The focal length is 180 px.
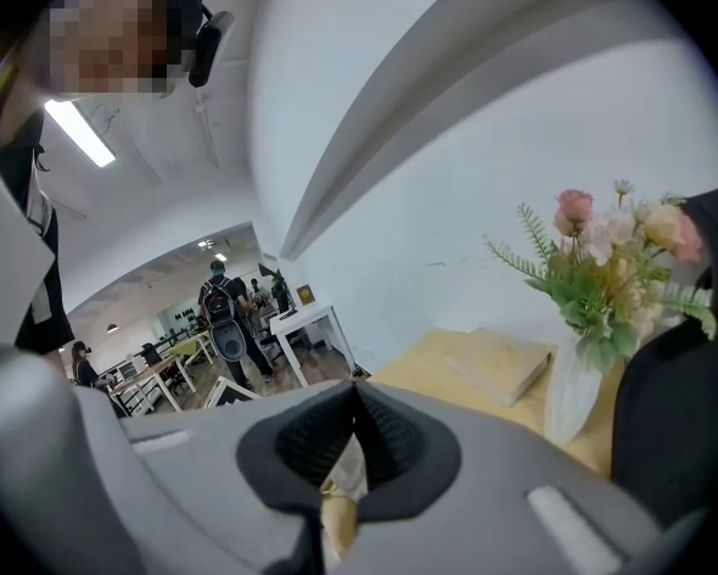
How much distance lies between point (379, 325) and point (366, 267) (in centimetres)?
38.1

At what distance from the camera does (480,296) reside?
0.493 meters

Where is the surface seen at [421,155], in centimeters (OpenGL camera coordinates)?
(18.7, 39.1, -46.5)

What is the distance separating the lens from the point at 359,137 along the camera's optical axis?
1.772ft

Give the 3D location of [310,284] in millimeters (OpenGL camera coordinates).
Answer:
(-597, 38, -2237)

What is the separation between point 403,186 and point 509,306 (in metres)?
0.493

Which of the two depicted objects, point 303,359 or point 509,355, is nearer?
point 509,355

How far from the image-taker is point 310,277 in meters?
2.099

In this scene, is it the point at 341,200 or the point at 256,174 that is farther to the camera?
the point at 256,174

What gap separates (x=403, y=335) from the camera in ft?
3.057

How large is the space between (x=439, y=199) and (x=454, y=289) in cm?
28.6

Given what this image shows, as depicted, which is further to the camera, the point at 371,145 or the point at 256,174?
the point at 256,174

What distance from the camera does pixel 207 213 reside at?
7.000ft

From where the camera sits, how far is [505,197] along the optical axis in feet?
1.113

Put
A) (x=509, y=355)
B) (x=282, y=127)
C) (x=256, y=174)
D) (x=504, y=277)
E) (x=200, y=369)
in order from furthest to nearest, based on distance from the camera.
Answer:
1. (x=200, y=369)
2. (x=256, y=174)
3. (x=282, y=127)
4. (x=504, y=277)
5. (x=509, y=355)

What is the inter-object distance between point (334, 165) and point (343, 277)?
747 millimetres

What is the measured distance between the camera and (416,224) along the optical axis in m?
0.597

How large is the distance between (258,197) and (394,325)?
9.074ft

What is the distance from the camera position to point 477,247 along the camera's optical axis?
0.451 meters

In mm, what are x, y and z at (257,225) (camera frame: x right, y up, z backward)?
(-1543, 942, -2513)

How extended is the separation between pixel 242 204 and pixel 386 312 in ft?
9.048

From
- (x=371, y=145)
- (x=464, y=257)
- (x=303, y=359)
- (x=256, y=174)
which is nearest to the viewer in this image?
(x=464, y=257)

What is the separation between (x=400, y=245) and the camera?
0.702 metres
